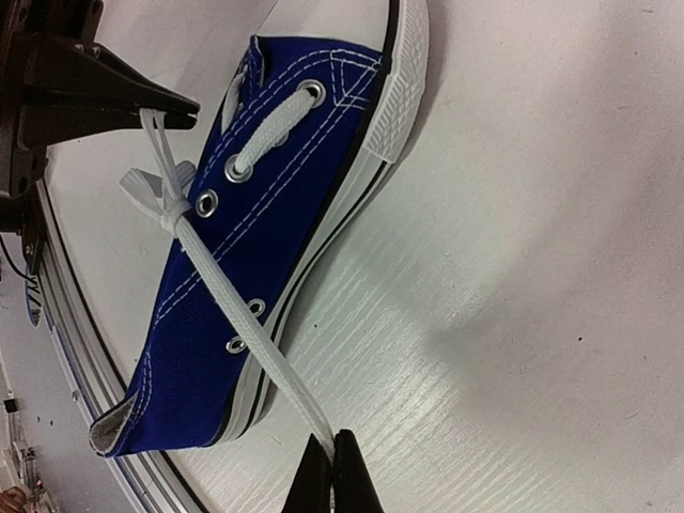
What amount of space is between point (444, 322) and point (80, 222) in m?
0.34

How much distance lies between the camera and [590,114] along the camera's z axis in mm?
105

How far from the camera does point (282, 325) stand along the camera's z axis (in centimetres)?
16.5

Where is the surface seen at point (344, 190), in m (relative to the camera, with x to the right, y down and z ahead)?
(0.004, -0.024, 0.130)

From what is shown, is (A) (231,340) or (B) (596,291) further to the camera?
(A) (231,340)

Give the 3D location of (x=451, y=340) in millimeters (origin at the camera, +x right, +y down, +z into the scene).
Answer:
(44, 32, 133)

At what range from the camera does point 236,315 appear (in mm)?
99

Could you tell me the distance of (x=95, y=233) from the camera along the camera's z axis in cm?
28.2

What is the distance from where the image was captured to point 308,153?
11.6 cm

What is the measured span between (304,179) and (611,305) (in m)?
0.12

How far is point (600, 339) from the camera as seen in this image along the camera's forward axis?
0.342 feet

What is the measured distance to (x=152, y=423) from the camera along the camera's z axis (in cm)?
13.0

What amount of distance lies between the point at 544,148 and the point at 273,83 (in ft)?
0.32

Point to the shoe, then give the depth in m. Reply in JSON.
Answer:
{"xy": [255, 247], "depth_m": 0.126}

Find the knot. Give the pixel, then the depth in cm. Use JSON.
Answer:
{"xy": [170, 213], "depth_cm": 11.9}

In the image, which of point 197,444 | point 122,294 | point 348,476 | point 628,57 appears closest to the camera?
point 348,476

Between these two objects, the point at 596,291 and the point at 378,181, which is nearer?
the point at 596,291

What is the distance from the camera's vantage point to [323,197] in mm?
125

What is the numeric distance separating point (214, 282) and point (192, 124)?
8.8 cm
